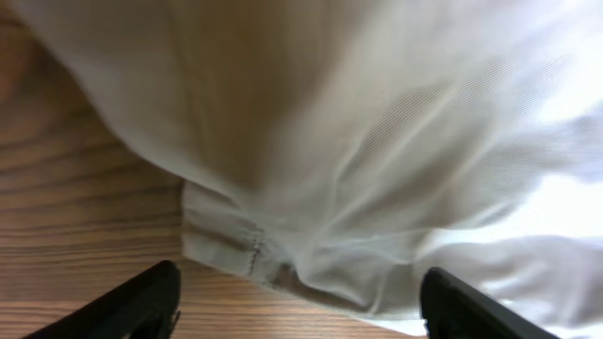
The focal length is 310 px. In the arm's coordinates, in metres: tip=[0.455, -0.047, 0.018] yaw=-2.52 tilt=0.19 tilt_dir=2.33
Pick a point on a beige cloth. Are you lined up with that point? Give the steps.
Beige cloth: pixel (361, 127)
Spot straight below the gripper: (298, 225)
Error right in the picture: about 0.018 m
Error up in the picture: about 0.041 m
Picture right, in the arm's axes = (cos(yaw), sin(yaw)) = (cos(-2.52), sin(-2.52)) = (-0.813, -0.582)
Picture up, in the arm's axes = (-sin(yaw), cos(yaw)) = (0.582, -0.813)
Move = error right * picture right + error up * picture up = 0.018 * (-0.813, -0.582) + 0.041 * (0.582, -0.813) = (0.009, -0.044) m
Goal = tip + move = (0.455, -0.047) + (0.009, -0.044) = (0.464, -0.091) m
Length of the move = sqrt(0.009^2 + (-0.044)^2) = 0.045 m
Lined up (within 0.02 m)? 0.045 >= 0.02, so no
